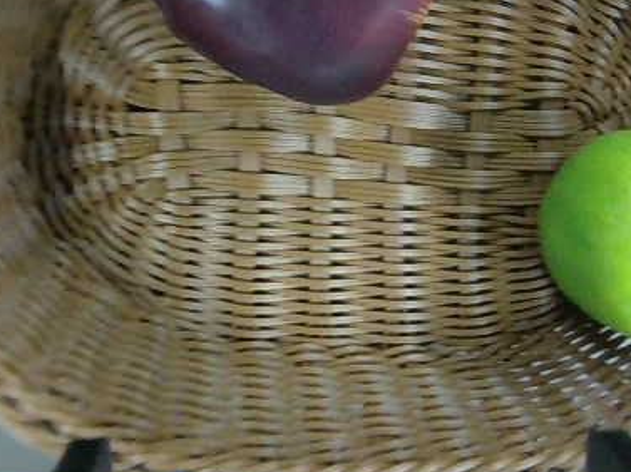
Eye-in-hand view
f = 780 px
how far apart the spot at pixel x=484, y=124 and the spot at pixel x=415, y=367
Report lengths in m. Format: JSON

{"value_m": 0.106}

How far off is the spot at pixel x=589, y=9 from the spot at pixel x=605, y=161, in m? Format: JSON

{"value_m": 0.079}

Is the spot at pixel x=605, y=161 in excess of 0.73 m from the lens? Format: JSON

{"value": false}

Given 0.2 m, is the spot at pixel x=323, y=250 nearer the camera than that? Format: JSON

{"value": false}

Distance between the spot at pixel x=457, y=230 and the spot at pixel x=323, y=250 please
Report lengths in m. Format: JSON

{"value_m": 0.059}

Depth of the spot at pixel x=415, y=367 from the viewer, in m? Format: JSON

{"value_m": 0.334}

